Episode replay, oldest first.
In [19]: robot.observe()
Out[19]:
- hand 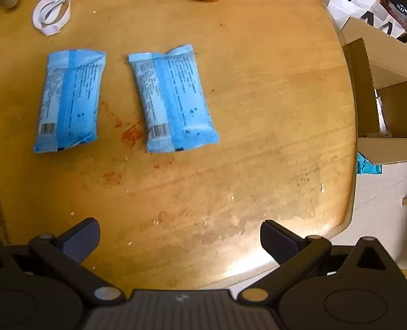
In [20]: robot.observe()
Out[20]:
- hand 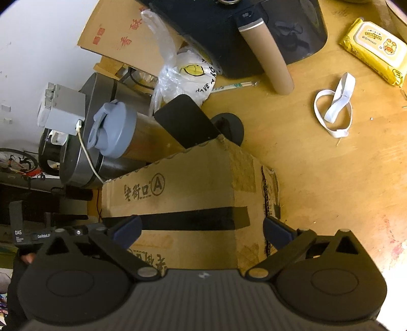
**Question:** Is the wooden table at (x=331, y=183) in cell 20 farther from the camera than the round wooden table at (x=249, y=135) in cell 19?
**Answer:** no

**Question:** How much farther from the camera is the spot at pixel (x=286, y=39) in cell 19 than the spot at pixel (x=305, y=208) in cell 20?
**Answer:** 7.5 cm

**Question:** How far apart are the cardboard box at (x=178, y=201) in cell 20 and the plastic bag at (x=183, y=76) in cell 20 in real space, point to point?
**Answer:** 25.5 cm

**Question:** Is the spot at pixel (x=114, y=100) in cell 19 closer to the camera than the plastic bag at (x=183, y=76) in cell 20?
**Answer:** yes

